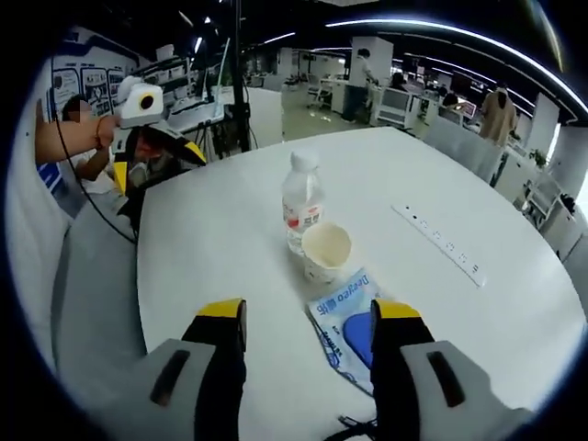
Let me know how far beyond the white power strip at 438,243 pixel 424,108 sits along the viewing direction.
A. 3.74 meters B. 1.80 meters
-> A
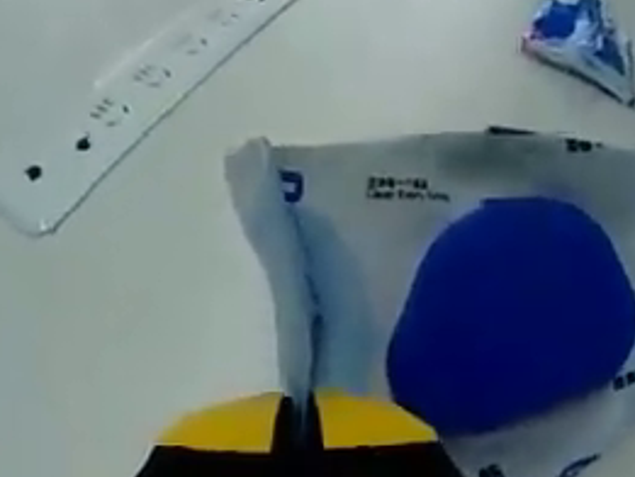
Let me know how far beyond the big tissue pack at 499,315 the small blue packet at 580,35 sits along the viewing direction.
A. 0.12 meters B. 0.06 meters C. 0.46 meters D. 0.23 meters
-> D
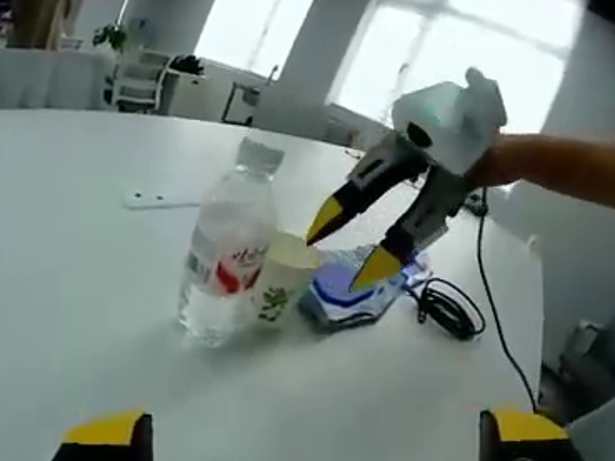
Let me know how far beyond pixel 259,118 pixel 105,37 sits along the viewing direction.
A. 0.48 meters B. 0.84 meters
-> B
